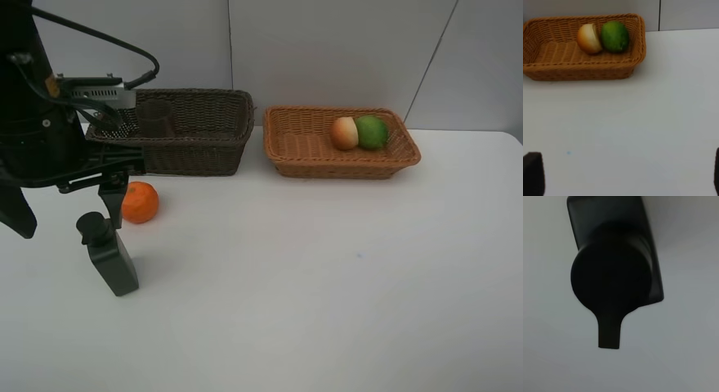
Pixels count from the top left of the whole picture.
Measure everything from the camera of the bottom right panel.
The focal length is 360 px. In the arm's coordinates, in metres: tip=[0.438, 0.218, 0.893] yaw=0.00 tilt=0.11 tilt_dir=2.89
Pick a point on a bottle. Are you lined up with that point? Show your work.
Bottle: pixel (616, 268)
Spot straight below the gripper: (618, 342)
Gap right in the picture ~ -0.001 m
Gap up in the picture ~ 0.033 m
Picture right, in the arm's axes = (cos(yaw), sin(yaw)) = (cos(0.00), sin(0.00)) = (1.000, 0.000)
Picture up, in the arm's axes = (-sin(yaw), cos(yaw)) = (0.000, 1.000)
Move = gap right * picture right + gap up * picture up = -0.001 * (1.000, 0.000) + 0.033 * (0.000, 1.000) = (-0.001, 0.033) m
Target = tip + move = (0.438, 0.218) + (-0.001, 0.033) = (0.437, 0.251) m
Length of the move = sqrt((-0.001)**2 + 0.033**2) = 0.033 m
Lined up (within 0.02 m)? 0.033 >= 0.02, so no
